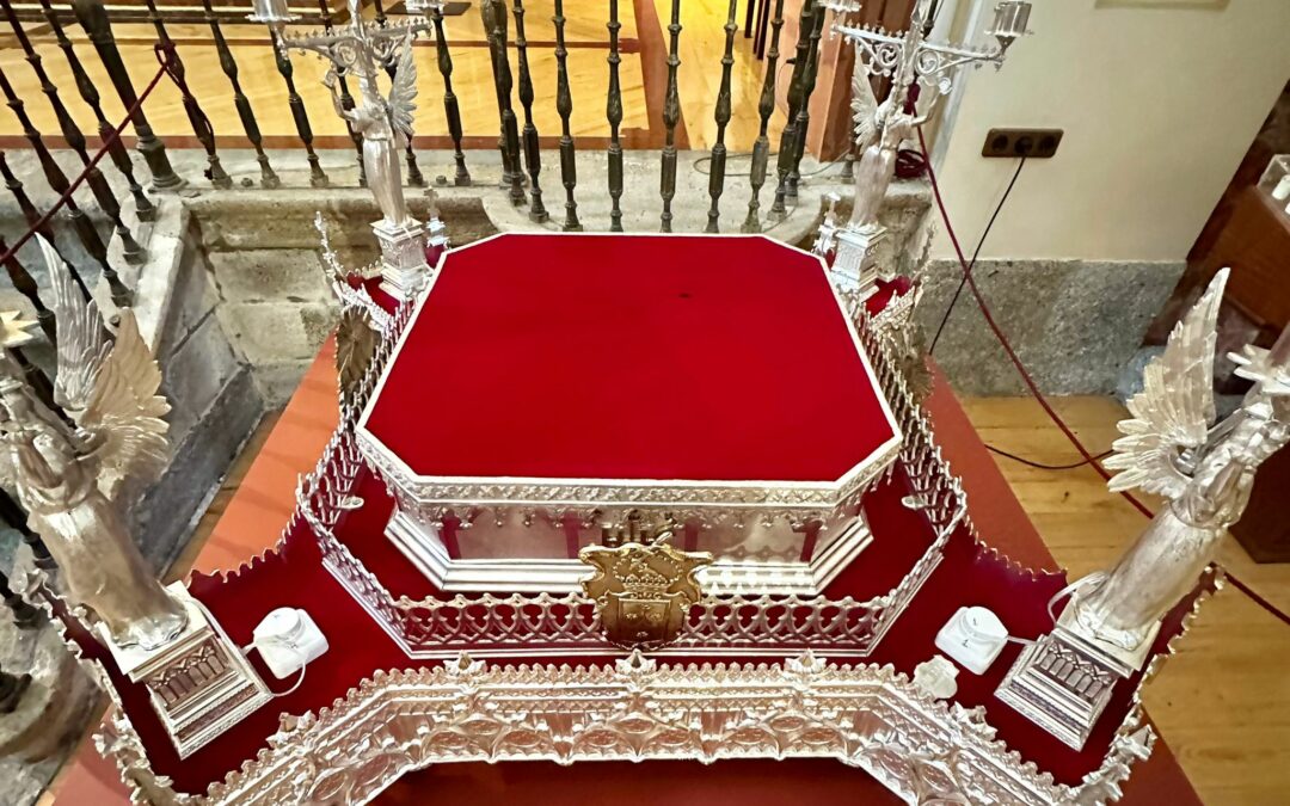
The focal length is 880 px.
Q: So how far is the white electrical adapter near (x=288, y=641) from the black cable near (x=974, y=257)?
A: 5.6 feet
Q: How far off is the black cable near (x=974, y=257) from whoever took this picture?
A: 6.9 feet
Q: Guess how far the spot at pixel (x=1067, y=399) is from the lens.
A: 7.7 feet
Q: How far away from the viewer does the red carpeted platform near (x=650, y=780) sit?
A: 3.6 feet
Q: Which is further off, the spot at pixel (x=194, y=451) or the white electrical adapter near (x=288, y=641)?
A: the spot at pixel (x=194, y=451)
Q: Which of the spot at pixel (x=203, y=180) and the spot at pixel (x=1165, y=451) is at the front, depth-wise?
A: the spot at pixel (x=1165, y=451)
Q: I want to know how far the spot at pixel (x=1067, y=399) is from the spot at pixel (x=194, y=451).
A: 7.1 feet
